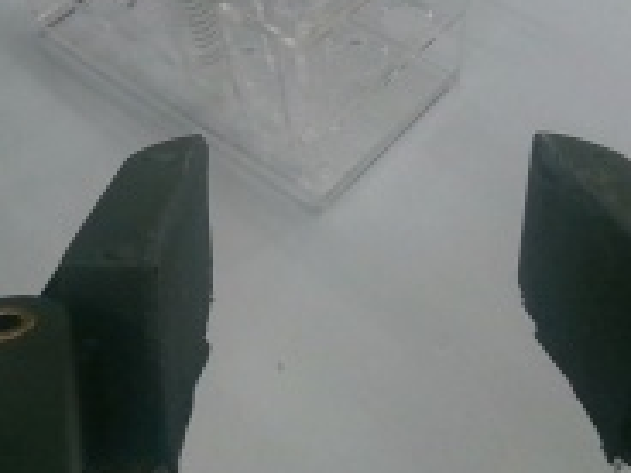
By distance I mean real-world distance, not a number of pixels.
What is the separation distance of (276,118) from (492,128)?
0.080 m

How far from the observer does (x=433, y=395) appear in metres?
0.205

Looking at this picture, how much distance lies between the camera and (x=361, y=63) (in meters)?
0.233

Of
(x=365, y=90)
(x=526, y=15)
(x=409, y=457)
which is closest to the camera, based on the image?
(x=409, y=457)

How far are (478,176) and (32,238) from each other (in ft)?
0.485

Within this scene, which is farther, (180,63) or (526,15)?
(526,15)

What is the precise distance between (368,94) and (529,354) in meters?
0.090

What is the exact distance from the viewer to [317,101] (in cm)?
21.8

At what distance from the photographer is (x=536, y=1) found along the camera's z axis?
297 mm

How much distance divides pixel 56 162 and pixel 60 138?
12 mm

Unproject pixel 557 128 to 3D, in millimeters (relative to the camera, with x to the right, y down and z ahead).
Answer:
(84, -38, 258)

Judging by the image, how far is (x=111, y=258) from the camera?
0.076 metres

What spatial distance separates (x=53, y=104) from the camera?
0.279 metres

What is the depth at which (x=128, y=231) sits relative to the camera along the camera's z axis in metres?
0.081

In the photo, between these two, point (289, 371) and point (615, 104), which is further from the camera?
point (615, 104)

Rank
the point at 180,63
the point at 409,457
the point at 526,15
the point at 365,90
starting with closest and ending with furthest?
the point at 409,457 → the point at 365,90 → the point at 180,63 → the point at 526,15

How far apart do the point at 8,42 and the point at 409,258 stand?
0.191 m

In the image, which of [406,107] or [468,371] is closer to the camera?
[468,371]

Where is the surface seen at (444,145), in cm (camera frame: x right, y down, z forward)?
(4.4, -3.1, 25.6)

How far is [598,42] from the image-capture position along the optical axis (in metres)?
0.282

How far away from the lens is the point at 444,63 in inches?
10.77

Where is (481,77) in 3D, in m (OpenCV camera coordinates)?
(0.062, -0.059, 0.274)
